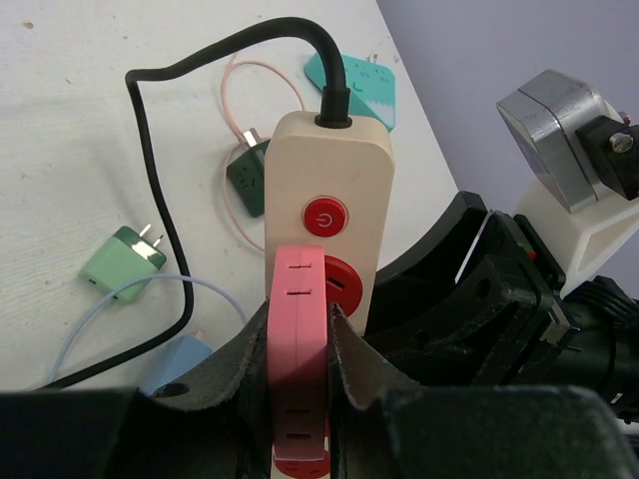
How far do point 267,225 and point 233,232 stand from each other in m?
0.243

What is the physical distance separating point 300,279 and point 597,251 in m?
0.113

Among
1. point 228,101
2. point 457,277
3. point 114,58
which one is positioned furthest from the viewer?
point 228,101

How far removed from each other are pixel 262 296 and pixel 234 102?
0.676ft

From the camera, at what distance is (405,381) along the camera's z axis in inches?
3.10

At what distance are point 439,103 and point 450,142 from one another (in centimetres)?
7.2

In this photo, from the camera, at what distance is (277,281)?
0.119 meters

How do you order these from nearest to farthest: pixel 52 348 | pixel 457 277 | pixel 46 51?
pixel 457 277
pixel 52 348
pixel 46 51

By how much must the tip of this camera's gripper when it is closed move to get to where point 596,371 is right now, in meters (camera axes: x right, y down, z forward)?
(0.121, 0.029, 0.012)

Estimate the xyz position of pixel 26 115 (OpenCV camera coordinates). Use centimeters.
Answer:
(-22.0, -9.4, 28.2)

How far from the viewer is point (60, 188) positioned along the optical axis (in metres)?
0.285

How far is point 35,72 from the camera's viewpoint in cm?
29.3

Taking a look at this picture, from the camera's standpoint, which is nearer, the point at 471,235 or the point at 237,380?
the point at 237,380

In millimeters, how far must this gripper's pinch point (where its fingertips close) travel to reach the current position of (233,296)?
221

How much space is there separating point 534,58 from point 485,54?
0.245ft

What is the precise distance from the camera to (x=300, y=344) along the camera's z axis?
103mm

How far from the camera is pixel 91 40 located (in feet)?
1.071

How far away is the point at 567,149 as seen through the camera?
0.421 feet

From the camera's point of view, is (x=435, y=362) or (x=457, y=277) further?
(x=457, y=277)

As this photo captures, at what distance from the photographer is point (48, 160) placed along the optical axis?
0.933ft

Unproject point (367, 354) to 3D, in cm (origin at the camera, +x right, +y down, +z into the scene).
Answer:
(1.0, 2.7, 9.4)

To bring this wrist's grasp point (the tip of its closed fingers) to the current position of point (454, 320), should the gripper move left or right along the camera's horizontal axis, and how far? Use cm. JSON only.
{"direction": "right", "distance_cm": 5.6}

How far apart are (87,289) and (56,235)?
45mm

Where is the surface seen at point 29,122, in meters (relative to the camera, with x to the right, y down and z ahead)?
(-0.218, -0.088, 0.282)

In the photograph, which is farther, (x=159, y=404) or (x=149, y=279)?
(x=149, y=279)

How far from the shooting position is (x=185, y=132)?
1.191 ft

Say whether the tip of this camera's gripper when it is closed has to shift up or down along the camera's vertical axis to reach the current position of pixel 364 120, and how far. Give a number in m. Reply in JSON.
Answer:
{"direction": "up", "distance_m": 0.068}
